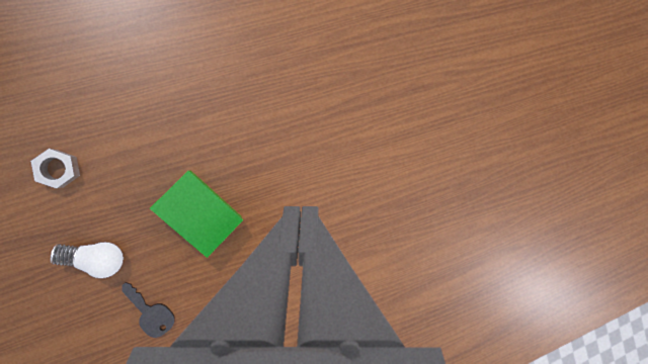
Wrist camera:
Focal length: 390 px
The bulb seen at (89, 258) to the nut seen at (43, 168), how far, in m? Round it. 0.06 m.
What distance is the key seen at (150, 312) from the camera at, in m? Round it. 0.24 m.
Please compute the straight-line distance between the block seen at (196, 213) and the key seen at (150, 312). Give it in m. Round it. 0.07 m.
